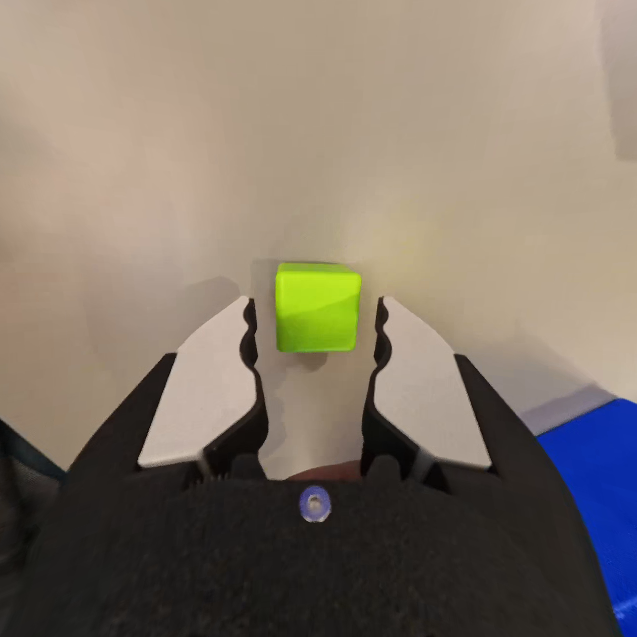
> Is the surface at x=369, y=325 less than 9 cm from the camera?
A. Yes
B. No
B
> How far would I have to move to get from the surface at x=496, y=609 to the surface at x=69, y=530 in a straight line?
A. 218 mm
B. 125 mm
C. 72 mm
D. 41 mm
C
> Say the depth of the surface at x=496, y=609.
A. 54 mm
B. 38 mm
B
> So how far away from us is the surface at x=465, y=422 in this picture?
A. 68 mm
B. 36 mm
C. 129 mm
A
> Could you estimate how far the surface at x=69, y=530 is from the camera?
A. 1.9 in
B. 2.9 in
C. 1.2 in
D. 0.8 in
A
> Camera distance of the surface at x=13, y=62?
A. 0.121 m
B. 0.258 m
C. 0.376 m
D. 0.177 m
A
